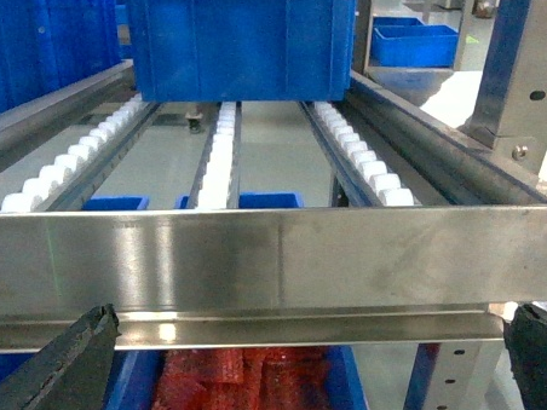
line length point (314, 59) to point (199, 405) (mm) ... 552
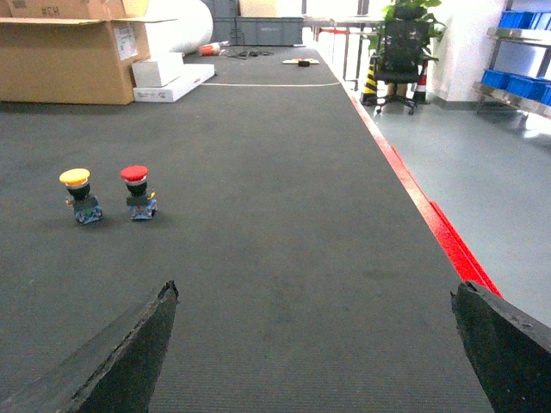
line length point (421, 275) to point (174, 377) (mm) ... 304
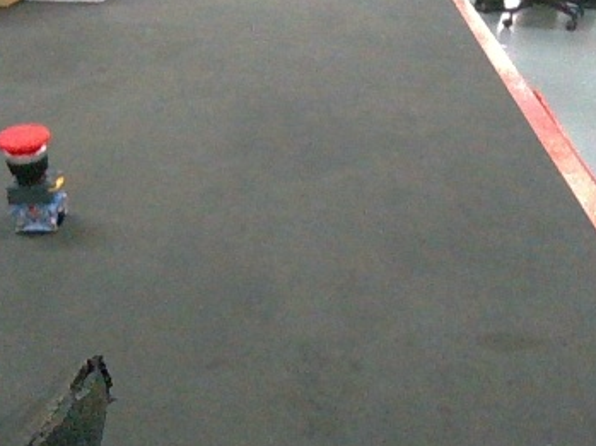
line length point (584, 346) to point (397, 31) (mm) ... 718
